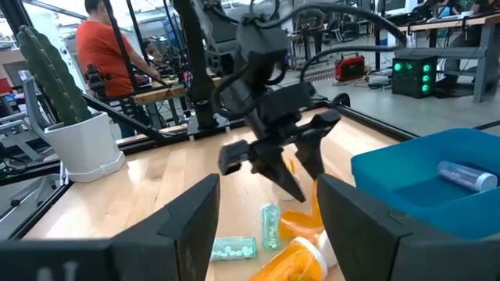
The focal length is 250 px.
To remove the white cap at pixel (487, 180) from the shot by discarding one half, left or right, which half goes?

right

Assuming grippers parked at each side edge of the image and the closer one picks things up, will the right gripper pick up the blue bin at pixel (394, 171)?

yes

